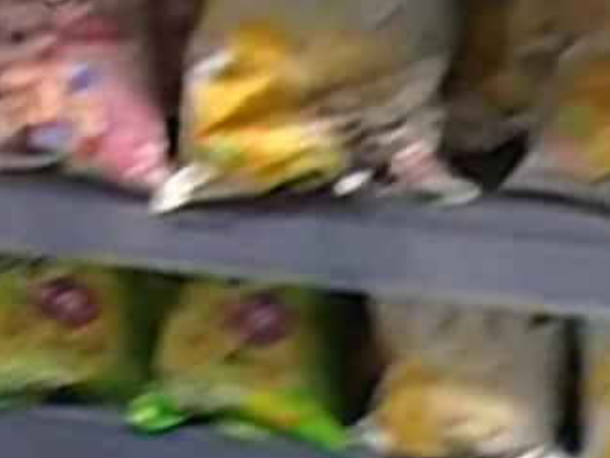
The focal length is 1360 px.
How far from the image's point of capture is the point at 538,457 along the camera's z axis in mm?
909

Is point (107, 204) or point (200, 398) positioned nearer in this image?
point (107, 204)

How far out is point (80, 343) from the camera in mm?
997

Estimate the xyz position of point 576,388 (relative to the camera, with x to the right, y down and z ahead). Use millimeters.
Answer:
(180, 106, 891)

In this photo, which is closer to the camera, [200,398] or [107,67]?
[107,67]

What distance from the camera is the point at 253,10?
764 millimetres

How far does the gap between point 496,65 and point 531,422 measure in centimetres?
23.8

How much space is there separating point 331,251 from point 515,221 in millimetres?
123

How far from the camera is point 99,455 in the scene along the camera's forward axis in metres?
1.070

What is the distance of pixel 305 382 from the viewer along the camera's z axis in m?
0.965

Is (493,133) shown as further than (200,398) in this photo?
No

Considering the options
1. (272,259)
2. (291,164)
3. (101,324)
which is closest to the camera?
(291,164)

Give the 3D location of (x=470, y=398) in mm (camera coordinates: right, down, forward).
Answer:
(108, 111, 884)

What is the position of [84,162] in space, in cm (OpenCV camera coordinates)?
(-13.6, -4.1, 85.3)

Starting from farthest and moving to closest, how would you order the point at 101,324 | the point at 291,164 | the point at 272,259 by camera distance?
the point at 101,324 → the point at 272,259 → the point at 291,164

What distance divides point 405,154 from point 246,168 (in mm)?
95

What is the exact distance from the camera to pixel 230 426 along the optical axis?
3.266 feet

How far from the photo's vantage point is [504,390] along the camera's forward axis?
0.875 meters

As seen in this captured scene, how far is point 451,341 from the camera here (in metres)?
0.874

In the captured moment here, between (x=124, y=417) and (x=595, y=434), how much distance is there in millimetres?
356

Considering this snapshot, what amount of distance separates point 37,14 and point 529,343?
36.4 centimetres

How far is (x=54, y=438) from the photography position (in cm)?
107.6

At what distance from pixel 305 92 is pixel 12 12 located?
18.6 centimetres
